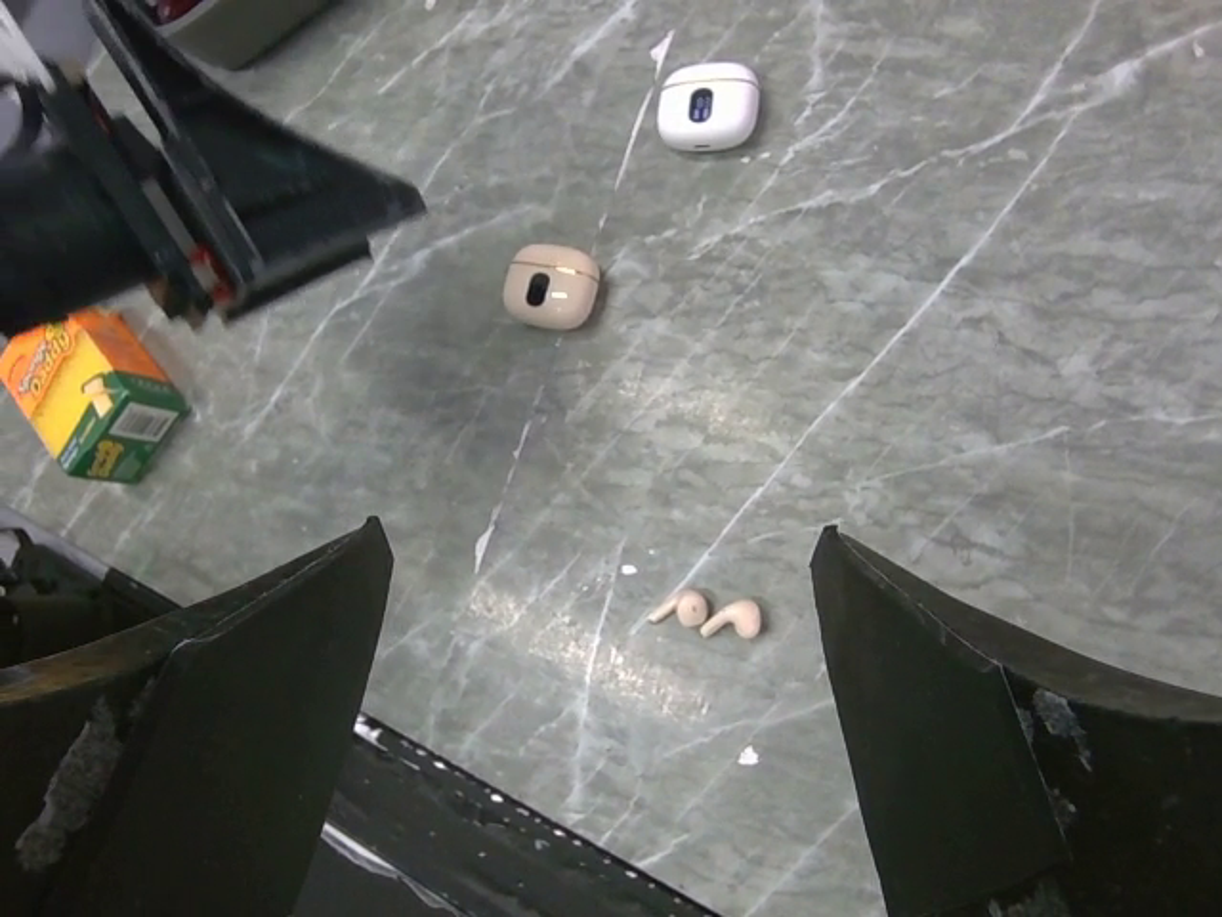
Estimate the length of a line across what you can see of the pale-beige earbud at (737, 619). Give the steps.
Real size ≈ 2.5 cm
Edges: (709, 619), (760, 619)
Size in pixels = 760 − 709 = 51 px
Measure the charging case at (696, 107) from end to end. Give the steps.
Real size ≈ 5.3 cm
Edges: (659, 107), (758, 107)
Size in pixels = 758 − 659 = 99 px
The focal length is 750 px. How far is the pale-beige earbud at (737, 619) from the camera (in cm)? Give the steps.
Distance = focal length × real size ÷ size in pixels = 750 × 2.5 ÷ 51 = 36.8 cm
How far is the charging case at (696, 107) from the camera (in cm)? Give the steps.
Distance = focal length × real size ÷ size in pixels = 750 × 5.3 ÷ 99 = 40.2 cm
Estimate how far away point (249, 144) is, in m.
0.27
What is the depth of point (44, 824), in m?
0.06
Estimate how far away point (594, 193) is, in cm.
43.2
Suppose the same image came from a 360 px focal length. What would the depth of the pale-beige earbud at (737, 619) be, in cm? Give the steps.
Distance = focal length × real size ÷ size in pixels = 360 × 2.5 ÷ 51 = 17.6 cm
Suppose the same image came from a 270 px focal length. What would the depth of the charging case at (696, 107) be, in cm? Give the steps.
Distance = focal length × real size ÷ size in pixels = 270 × 5.3 ÷ 99 = 14.5 cm
